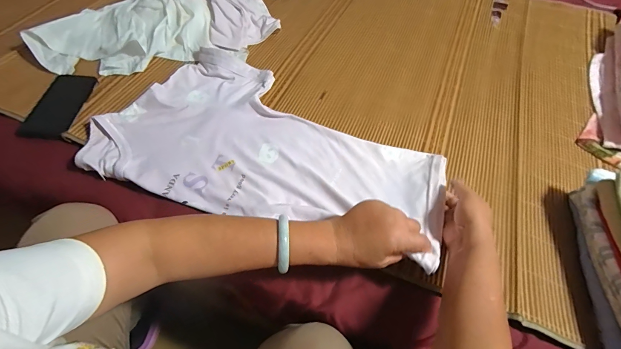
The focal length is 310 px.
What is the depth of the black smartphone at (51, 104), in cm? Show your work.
Edges: (16, 134), (96, 78)
Real size across the view ≈ 18.8 cm
Size in pixels = √((96 − 16)² + (134 − 78)²) = 98 px
Distance = focal length × real size / size in pixels = 310 × 18.8 / 98 = 59.5 cm
